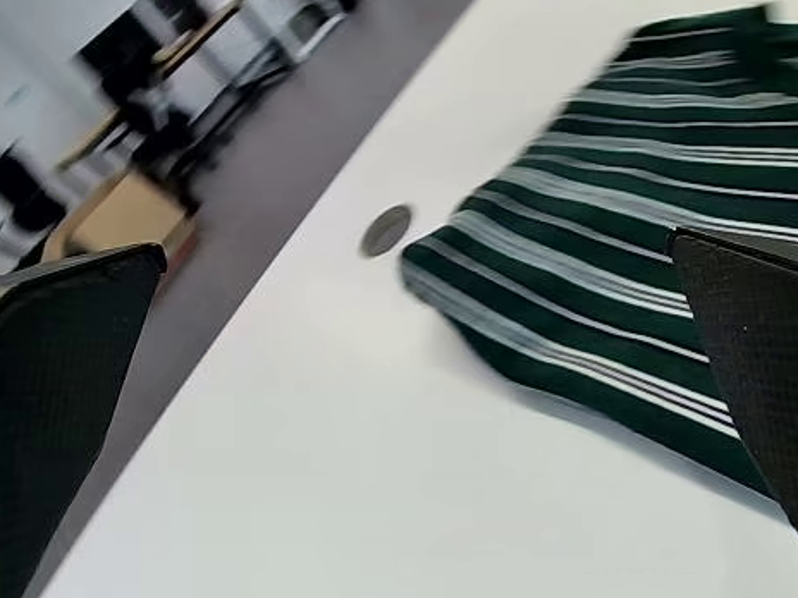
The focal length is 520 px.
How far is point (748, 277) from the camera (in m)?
0.076
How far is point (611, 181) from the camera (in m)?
0.314
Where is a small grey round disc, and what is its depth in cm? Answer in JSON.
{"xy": [386, 231], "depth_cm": 42.4}
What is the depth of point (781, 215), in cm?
24.2
